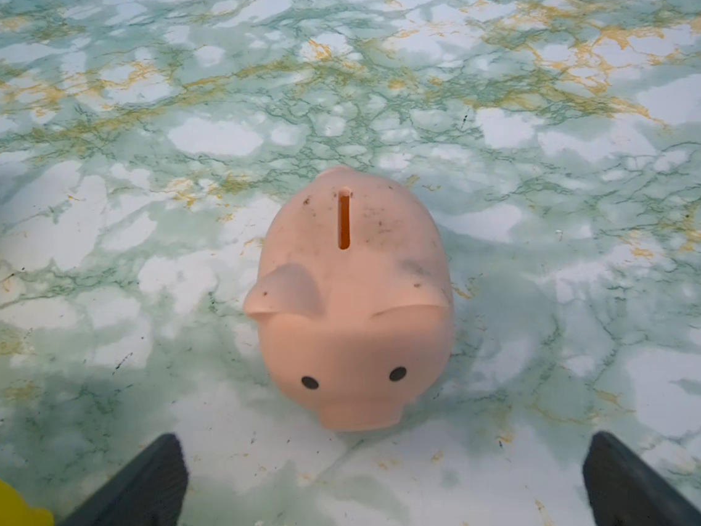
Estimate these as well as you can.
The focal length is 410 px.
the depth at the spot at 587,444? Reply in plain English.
From the lens, the spot at 587,444 is about 22.5cm away.

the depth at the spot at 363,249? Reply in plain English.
From the lens, the spot at 363,249 is about 17.4cm away.

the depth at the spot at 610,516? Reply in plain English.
From the lens, the spot at 610,516 is about 8.4cm away.

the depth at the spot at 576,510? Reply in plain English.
From the lens, the spot at 576,510 is about 21.4cm away.

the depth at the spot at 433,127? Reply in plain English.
From the lens, the spot at 433,127 is about 33.0cm away.

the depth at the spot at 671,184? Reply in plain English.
From the lens, the spot at 671,184 is about 28.5cm away.

